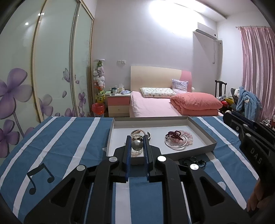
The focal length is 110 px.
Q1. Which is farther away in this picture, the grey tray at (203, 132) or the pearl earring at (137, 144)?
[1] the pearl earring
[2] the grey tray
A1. [2]

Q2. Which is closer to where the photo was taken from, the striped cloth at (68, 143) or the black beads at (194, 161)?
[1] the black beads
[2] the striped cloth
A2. [1]

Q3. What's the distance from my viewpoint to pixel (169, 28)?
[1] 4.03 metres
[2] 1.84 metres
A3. [2]

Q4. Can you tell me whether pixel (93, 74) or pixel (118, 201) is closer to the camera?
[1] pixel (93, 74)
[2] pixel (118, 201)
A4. [2]

